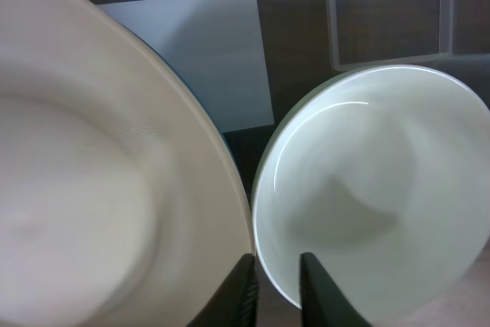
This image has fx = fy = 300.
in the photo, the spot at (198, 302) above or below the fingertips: below
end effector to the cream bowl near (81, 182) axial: 0.046 meters
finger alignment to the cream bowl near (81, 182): left 0.092 meters, up 0.005 meters
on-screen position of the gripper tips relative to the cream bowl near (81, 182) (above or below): below
